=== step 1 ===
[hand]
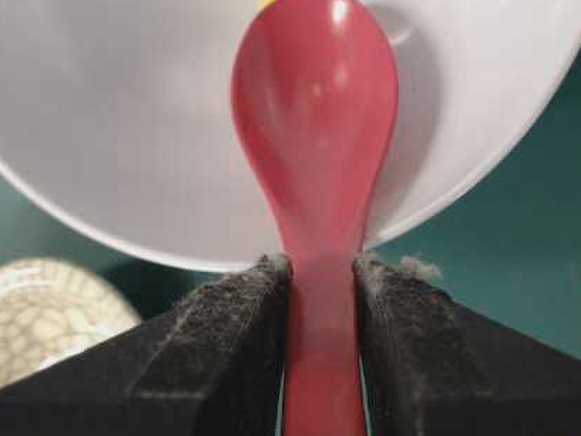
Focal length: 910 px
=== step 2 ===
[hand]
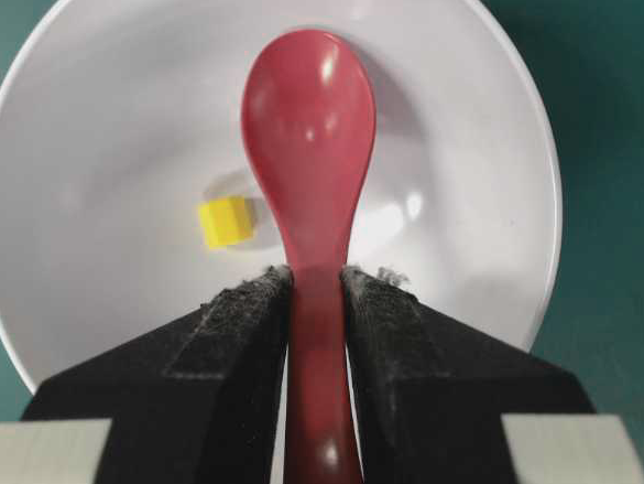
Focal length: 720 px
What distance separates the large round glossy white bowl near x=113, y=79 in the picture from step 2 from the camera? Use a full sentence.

The large round glossy white bowl near x=113, y=79 in the picture from step 2 appears at a camera distance of 8.6 inches.

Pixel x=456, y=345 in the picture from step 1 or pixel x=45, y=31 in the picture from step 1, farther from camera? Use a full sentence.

Looking at pixel x=456, y=345 in the picture from step 1 and pixel x=45, y=31 in the picture from step 1, the one further back is pixel x=45, y=31 in the picture from step 1.

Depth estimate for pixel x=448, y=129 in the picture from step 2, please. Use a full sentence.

Pixel x=448, y=129 in the picture from step 2 sits 8.3 inches from the camera.

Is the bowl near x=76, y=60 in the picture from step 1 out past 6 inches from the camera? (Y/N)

Y

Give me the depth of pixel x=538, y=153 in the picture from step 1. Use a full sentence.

Pixel x=538, y=153 in the picture from step 1 lies at roughly 9.6 inches from the camera.

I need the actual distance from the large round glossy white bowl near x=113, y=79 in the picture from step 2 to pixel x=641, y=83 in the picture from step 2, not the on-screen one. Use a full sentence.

The estimated distance from pixel x=641, y=83 in the picture from step 2 to the large round glossy white bowl near x=113, y=79 in the picture from step 2 is 6.7 inches.

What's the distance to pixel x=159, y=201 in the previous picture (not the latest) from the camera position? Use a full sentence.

The estimated depth of pixel x=159, y=201 in the previous picture (not the latest) from the camera is 7.9 inches.

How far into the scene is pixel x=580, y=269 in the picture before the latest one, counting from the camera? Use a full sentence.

In camera coordinates, pixel x=580, y=269 in the picture before the latest one has a depth of 9.5 inches.

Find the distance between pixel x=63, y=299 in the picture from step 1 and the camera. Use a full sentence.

Seen from the camera, pixel x=63, y=299 in the picture from step 1 lies at a depth of 8.7 inches.

